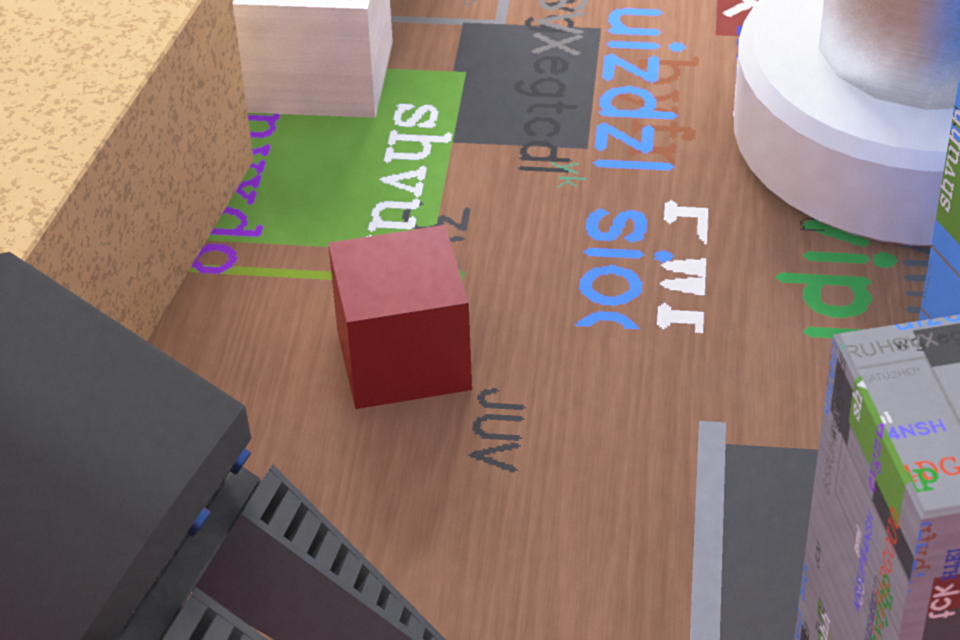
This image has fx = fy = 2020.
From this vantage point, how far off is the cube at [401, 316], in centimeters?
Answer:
52.4 cm
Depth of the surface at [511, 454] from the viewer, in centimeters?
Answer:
52.9 cm
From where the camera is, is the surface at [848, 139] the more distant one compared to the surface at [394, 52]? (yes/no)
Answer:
no
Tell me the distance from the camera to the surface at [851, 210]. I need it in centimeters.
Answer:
57.9 cm
